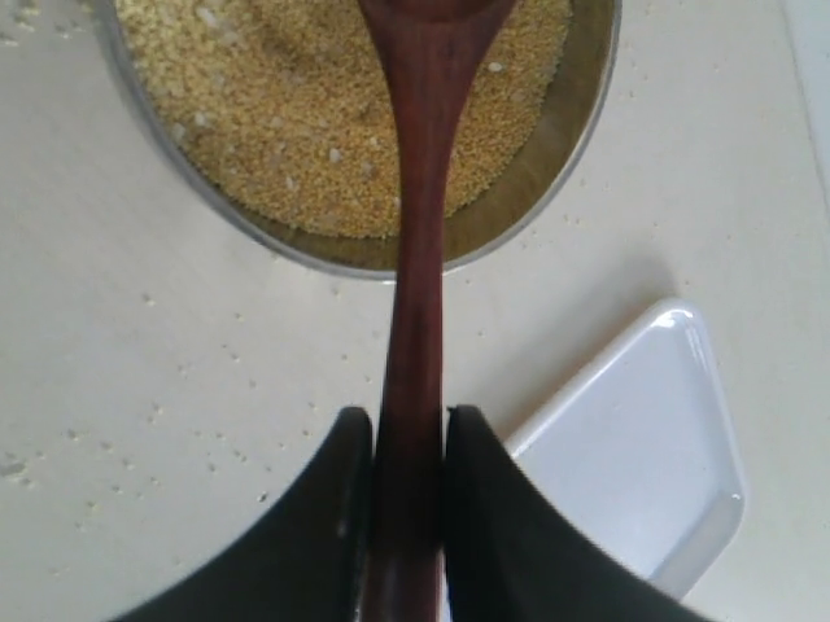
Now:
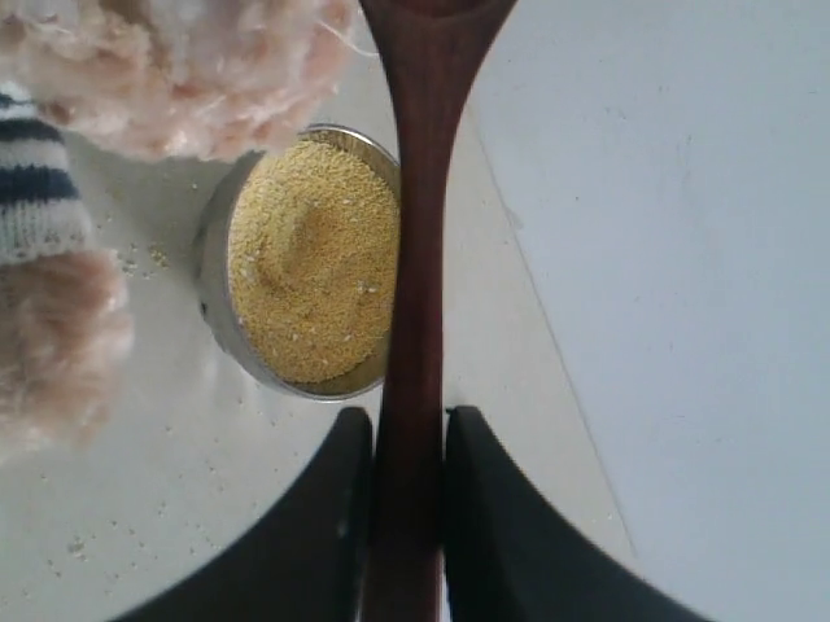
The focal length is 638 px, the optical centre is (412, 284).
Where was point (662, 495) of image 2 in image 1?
out of view
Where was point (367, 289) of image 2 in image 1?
[487, 65]
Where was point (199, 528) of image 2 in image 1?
[219, 438]
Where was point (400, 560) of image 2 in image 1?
moved
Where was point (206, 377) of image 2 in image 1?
[210, 218]
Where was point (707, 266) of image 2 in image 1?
out of view
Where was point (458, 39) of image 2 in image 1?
moved
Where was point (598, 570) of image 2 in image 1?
on the gripper
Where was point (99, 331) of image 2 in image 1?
out of view
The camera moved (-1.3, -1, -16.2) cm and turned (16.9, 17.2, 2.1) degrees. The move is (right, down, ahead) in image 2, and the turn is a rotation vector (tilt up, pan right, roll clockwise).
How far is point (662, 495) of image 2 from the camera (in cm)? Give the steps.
In image 1: out of view, so can't triangulate
Estimated depth ≈ 63.9 cm
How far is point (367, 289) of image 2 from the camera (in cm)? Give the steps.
In image 1: (487, 65)
Lens distortion: small
Without the rotation = (487, 65) rotated by (-16.9, -17.2, -2.1) degrees = (289, 262)
Shift in x = 289 - 367 = -78 px
Pixels from centre = 289 - 412 = -123 px
Depth = (focal length * move right - pixels from centre * move ahead) / shift = (638 * (-1.3) - (-123) * (-16.2)) / (-78) = (-829.4 - 1992.6) / (-78) = -2822 / (-78) = 36.2 cm
